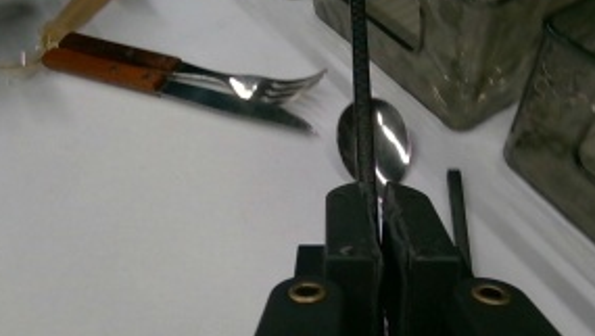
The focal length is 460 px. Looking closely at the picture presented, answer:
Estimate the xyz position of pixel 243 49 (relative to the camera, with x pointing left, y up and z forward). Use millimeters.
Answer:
(35, 79, 309)

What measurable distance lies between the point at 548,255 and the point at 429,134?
8.4cm

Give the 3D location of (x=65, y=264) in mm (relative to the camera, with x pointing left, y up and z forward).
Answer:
(112, -47, 225)

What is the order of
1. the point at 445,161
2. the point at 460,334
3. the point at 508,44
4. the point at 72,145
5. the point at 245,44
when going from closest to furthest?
the point at 460,334, the point at 508,44, the point at 445,161, the point at 72,145, the point at 245,44

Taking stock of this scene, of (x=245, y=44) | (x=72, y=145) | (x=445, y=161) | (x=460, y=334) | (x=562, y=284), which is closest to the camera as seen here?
(x=460, y=334)

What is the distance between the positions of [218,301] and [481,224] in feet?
0.40

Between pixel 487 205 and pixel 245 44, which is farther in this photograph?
pixel 245 44

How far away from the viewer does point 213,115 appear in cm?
27.2

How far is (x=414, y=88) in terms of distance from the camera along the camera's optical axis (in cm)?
24.9

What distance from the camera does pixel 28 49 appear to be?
0.35m

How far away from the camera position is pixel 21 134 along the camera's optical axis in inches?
11.47

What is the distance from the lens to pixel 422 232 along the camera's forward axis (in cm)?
7.6

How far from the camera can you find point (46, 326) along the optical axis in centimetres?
20.6

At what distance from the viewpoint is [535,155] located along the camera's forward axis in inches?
7.63

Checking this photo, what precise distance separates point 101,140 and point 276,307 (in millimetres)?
243

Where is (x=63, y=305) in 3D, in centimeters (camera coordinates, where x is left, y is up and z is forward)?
(10.6, -6.3, 21.1)

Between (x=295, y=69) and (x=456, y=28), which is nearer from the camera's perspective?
(x=456, y=28)

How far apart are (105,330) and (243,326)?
6.1cm

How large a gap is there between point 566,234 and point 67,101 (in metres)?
0.30

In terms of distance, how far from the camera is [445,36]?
0.667 ft

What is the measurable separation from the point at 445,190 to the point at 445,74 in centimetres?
5.7

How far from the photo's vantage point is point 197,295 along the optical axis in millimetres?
202

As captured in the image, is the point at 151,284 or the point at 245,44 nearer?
the point at 151,284
